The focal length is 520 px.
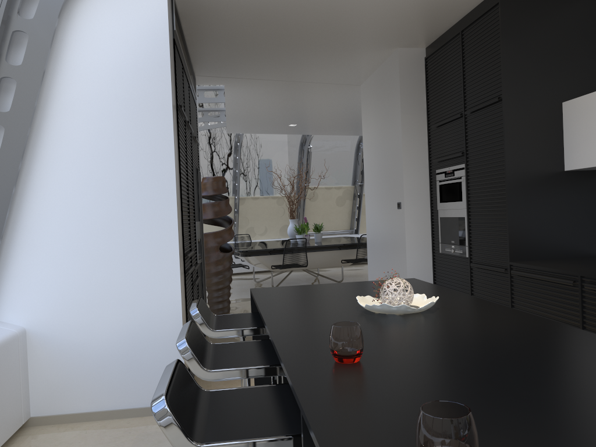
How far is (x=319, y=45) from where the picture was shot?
4.98m

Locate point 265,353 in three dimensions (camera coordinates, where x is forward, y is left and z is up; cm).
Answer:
(200, 13, -50)

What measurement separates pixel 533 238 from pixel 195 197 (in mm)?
3024

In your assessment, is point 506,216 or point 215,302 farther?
point 215,302

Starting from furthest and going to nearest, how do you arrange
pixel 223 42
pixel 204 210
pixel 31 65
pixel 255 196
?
pixel 255 196 → pixel 204 210 → pixel 223 42 → pixel 31 65

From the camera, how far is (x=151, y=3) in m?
3.36

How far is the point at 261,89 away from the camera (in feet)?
21.7

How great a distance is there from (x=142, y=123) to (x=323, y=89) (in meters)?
3.84

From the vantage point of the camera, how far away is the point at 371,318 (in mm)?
2032

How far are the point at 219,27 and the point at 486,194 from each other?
2625 millimetres

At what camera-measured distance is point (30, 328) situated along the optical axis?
329 cm

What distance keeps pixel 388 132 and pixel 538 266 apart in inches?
99.9

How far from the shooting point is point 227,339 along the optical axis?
5406 mm

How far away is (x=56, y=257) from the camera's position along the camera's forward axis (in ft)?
10.8

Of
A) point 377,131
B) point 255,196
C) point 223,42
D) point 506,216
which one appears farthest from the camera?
point 255,196

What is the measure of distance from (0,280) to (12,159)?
2.53 feet

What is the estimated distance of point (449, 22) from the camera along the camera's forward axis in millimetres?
4535

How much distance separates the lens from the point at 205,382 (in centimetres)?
403

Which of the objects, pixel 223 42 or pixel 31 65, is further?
pixel 223 42

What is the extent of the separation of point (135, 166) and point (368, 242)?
386 cm

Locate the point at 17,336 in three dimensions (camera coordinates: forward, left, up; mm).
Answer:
(3152, 1715, -688)

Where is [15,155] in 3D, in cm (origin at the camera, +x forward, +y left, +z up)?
(318, 174, 42)
